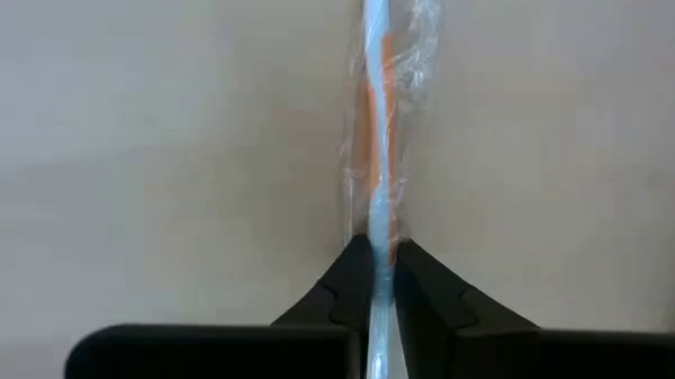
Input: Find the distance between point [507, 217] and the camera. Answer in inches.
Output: 4.2 in
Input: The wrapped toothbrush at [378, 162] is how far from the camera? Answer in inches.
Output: 3.8 in
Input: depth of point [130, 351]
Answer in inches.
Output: 1.4 in
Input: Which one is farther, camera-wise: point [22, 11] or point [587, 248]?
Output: point [587, 248]
